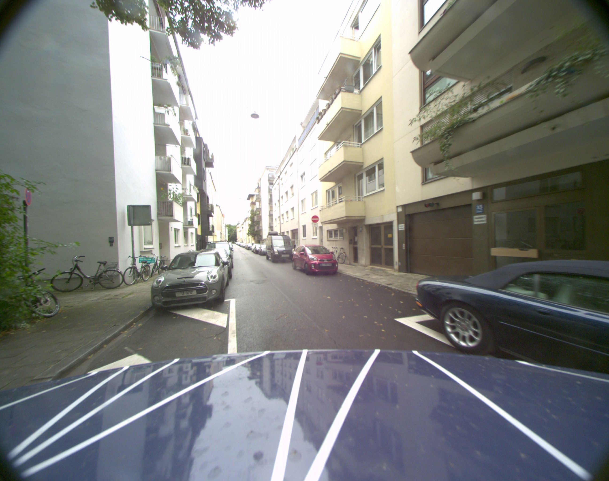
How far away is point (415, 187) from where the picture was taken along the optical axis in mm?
8130

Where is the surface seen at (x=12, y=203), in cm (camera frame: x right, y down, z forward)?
(-535, -71, 390)

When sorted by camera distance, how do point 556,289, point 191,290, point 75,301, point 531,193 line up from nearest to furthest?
point 556,289 → point 191,290 → point 531,193 → point 75,301

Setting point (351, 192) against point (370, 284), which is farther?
point (351, 192)

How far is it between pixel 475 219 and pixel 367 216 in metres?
5.34

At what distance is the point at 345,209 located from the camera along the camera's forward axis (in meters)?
11.1

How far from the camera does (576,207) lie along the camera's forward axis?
4.37m

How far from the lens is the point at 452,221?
706cm

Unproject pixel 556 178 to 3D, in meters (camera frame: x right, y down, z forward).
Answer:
(5.42, -1.38, 4.61)

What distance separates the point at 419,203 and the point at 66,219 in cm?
1244

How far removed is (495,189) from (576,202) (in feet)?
4.90

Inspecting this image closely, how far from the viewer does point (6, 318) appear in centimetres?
389

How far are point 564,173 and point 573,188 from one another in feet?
4.11

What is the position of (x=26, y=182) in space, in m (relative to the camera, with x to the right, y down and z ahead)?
(-8.96, -1.94, 6.88)

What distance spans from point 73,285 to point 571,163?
45.5 feet

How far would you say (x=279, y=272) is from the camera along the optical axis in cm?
1214

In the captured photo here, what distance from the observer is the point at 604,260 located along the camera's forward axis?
4.04 metres

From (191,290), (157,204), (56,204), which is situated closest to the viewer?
(191,290)

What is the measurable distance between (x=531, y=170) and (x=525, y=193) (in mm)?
1401

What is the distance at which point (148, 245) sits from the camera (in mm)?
11015

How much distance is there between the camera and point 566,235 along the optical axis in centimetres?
686

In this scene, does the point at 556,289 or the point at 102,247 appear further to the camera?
the point at 102,247
